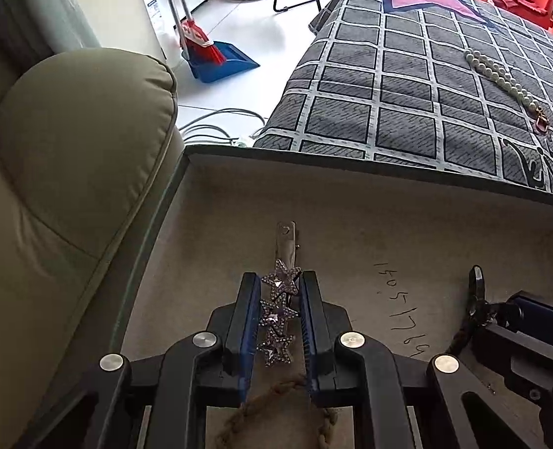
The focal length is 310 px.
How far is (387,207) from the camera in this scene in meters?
0.129

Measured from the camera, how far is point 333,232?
0.137 metres

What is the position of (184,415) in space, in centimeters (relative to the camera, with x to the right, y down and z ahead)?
(-2.0, 4.2, 5.5)

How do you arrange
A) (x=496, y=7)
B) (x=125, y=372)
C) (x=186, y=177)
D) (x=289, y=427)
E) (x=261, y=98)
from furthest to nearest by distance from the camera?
1. (x=261, y=98)
2. (x=496, y=7)
3. (x=186, y=177)
4. (x=289, y=427)
5. (x=125, y=372)

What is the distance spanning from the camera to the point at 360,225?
136mm

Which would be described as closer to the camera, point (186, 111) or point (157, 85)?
point (157, 85)

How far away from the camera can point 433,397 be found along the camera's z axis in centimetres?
6.0

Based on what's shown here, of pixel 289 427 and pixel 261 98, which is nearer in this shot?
pixel 289 427

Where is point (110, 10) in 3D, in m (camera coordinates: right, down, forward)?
(-0.462, -0.573, 0.591)

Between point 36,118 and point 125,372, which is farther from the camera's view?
point 36,118

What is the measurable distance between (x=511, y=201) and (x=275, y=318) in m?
0.120

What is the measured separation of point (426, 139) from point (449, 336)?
0.373ft

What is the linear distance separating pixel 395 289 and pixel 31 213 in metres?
0.359

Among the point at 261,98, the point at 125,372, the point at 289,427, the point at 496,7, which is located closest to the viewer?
the point at 125,372

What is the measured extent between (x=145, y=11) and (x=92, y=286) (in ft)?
2.976

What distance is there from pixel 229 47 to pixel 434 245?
1210mm

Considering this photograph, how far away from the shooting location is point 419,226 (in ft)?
0.435

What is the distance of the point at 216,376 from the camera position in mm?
73

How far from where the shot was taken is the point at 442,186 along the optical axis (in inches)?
4.57

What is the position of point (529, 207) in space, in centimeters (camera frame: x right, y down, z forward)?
(12.1, -0.5, 10.9)

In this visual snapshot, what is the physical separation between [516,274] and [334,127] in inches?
5.27

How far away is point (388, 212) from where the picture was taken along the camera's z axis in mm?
133

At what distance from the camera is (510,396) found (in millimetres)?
95
